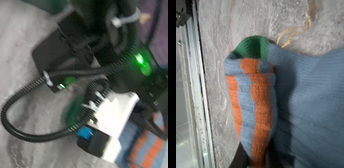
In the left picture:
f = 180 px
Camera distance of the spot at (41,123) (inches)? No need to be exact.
16 inches
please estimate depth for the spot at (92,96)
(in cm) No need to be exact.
25 centimeters
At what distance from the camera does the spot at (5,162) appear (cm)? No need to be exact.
38 centimeters
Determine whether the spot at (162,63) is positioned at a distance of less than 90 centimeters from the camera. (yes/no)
yes
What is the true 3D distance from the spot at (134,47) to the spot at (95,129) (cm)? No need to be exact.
11 centimeters
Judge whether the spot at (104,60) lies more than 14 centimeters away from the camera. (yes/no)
yes
